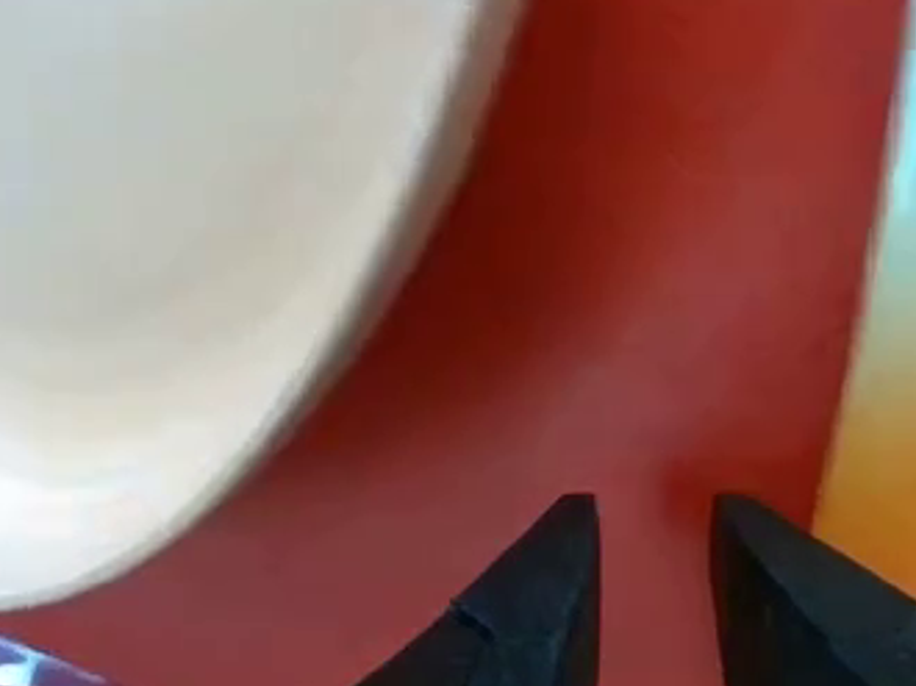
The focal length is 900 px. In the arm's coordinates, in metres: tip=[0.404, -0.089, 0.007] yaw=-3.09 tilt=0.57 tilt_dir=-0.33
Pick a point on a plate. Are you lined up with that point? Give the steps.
Plate: at (76, 104)
Spot straight below the gripper: (699, 505)
Error right in the image ≈ -0.112 m
Error up in the image ≈ 0.057 m
Image right, in the arm's axes = (cos(yaw), sin(yaw)) = (cos(-3.09), sin(-3.09)) = (-0.999, -0.052)
Image up, in the arm's axes = (-sin(yaw), cos(yaw)) = (0.052, -0.999)
Move = error right * image right + error up * image up = -0.112 * (-0.999, -0.052) + 0.057 * (0.052, -0.999) = (0.115, -0.051) m
New position = tip + move = (0.404, -0.089) + (0.115, -0.051) = (0.519, -0.140) m
Length of the move = sqrt(0.115^2 + (-0.051)^2) = 0.126 m
Lined up (within 0.02 m)? 0.126 >= 0.02, so no
